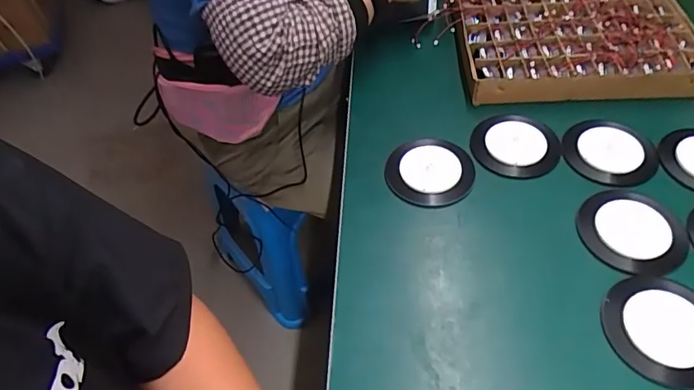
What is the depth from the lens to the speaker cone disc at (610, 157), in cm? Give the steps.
Opposite edges: (562, 136), (657, 168)
Actual size parallel to the image plane: about 11.5 cm
Size in the image = sqrt((657 - 562)^2 + (168 - 136)^2) = 100 px
Focal length: about 480 px
Depth = focal length * actual size / size in the image = 480 * 11.5 / 100 = 55.2 cm
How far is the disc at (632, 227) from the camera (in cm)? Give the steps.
Opposite edges: (578, 234), (686, 234)
Actual size parallel to the image plane: about 11.0 cm
Size in the image = 686 - 578 = 108 px
Depth = focal length * actual size / size in the image = 480 * 11.0 / 108 = 48.9 cm
